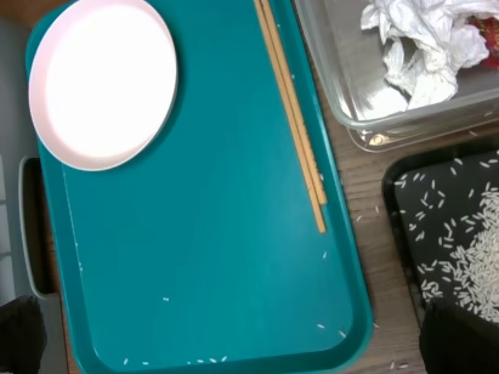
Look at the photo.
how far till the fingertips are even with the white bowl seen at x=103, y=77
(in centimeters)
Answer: Estimated 35.5 centimeters.
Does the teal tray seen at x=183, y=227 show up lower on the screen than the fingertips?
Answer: No.
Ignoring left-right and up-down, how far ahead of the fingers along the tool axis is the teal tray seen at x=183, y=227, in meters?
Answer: About 0.256 meters, forward only.
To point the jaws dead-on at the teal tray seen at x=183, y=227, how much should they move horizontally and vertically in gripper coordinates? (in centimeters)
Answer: You'd move 4.8 centimeters to the left and 13.7 centimeters down.
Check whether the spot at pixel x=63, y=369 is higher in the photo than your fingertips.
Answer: No.
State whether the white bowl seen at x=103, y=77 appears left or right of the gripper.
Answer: The white bowl seen at x=103, y=77? left.
